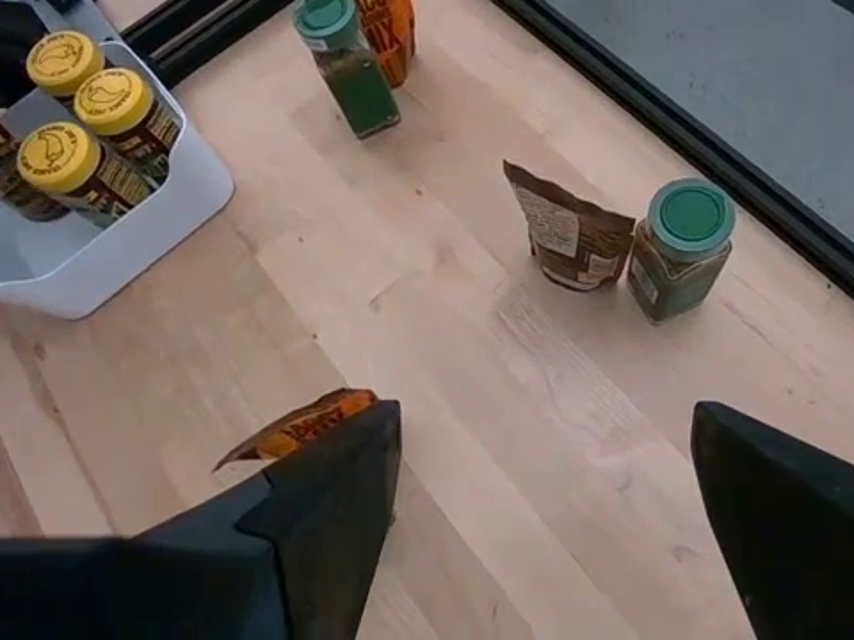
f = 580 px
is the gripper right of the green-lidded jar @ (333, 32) Yes.
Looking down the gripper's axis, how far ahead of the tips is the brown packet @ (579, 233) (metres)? 0.248 m.
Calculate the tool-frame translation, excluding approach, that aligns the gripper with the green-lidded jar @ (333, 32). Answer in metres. Left 0.119 m / up 0.102 m.
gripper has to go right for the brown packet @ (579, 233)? Yes.
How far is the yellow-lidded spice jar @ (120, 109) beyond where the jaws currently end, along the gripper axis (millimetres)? 311 mm.
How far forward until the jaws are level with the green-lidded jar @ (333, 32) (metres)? 0.337 m.
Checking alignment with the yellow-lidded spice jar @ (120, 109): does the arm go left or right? Left.
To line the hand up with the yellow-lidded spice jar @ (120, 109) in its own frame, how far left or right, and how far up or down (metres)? Left 0.260 m / up 0.054 m.
